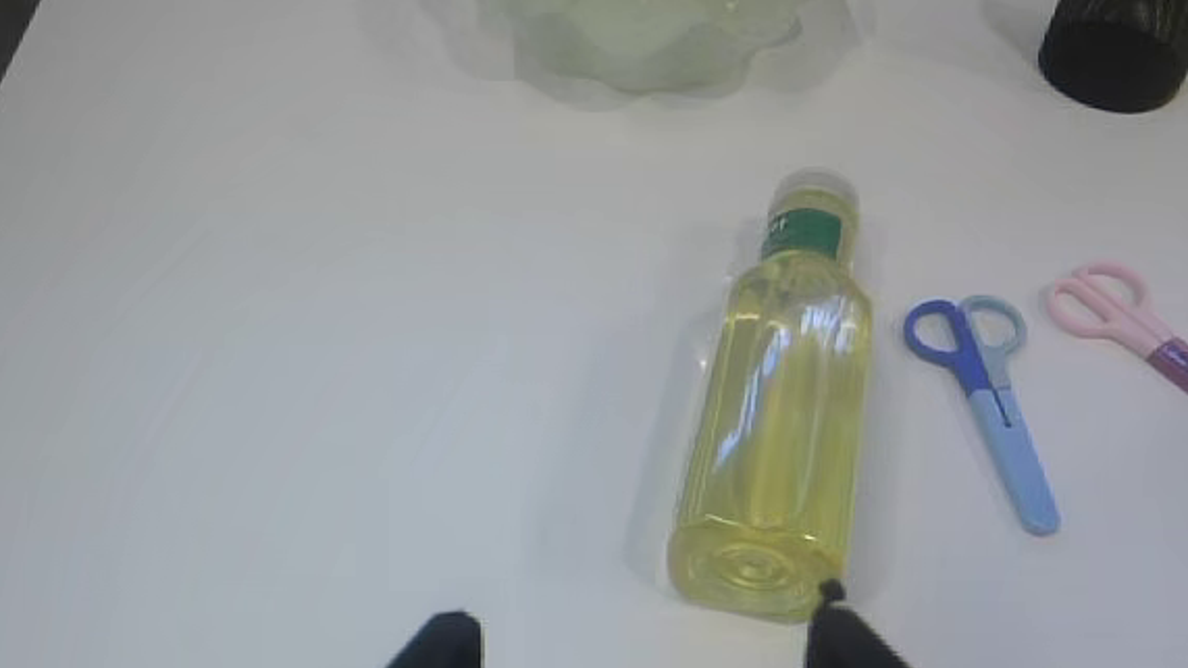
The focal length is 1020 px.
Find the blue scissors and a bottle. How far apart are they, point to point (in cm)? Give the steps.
Blue scissors: at (976, 361), depth: about 45.1 cm
Bottle: at (758, 537), depth: about 34.4 cm
Difference across the image: about 12.7 cm
Depth difference = 45.1 - 34.4 = 10.7 cm
Straight-line distance = sqrt(difference across the image^2 + depth difference^2) = sqrt(12.7^2 + 10.7^2) = 16.6 cm
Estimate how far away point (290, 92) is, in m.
0.567
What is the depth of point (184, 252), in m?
0.489
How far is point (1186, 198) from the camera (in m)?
0.530
